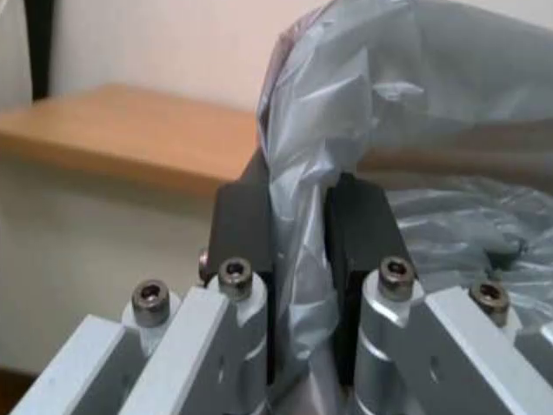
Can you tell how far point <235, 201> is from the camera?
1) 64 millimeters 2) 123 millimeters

2

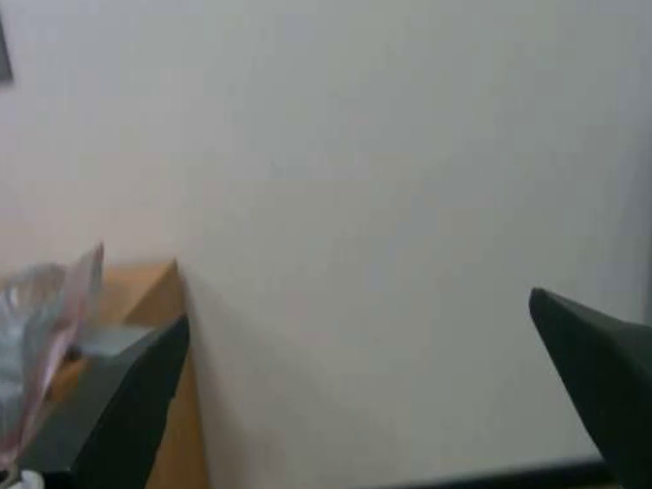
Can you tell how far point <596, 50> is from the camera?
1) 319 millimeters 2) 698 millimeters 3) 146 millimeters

2

